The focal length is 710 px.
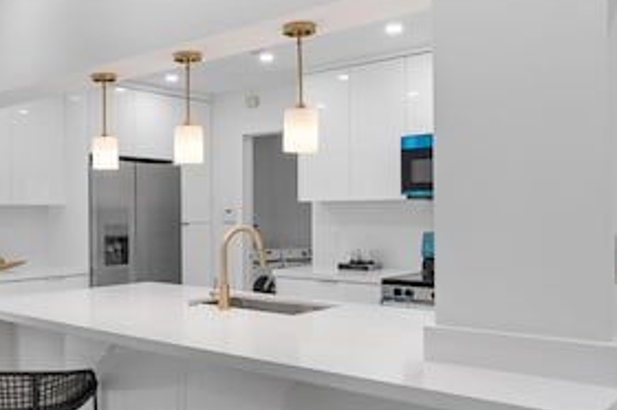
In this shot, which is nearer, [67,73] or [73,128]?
[67,73]

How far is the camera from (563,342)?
6.41 feet

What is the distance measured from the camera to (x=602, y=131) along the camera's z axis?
1.91 m

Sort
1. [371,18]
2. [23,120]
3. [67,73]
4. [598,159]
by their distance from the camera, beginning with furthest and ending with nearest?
[23,120] > [67,73] > [371,18] > [598,159]

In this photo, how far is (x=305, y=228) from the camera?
23.5ft

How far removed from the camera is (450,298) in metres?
2.17

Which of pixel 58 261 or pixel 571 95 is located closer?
pixel 571 95

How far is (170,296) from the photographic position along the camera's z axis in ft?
11.9

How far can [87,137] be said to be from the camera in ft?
18.7

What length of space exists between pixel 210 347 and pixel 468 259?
863mm

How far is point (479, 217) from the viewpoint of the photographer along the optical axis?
6.92ft

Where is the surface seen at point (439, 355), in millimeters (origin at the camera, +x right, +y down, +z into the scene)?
(374, 443, 2147)

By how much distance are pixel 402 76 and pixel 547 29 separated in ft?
10.6

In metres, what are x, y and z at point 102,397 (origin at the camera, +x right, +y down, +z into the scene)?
(-0.91, 0.85, 3.05)

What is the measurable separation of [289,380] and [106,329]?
785 millimetres

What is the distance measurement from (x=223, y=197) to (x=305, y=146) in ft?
12.5

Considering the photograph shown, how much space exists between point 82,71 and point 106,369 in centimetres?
140

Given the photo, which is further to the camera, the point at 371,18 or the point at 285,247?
the point at 285,247

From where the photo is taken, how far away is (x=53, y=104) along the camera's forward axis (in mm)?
5545

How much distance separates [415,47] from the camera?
510 centimetres

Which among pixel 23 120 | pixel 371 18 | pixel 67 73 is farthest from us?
pixel 23 120

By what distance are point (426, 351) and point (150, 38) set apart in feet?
5.58

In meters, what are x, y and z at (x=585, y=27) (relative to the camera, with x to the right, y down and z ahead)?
(0.70, -0.46, 1.93)
